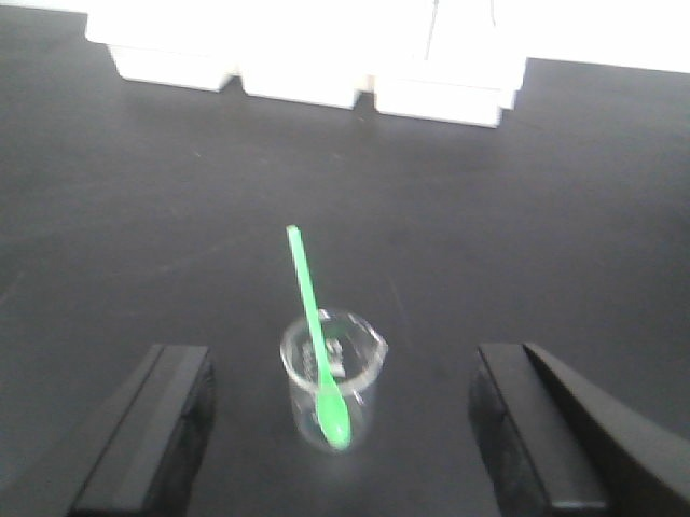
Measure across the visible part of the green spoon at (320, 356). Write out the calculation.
Actual size ≈ 12.1 cm
Edges: (295, 227), (339, 449)
Size in the image = √((339 − 295)² + (449 − 227)²) = 226 px
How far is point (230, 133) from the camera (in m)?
0.546
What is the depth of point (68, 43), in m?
0.728
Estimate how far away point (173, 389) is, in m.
0.095
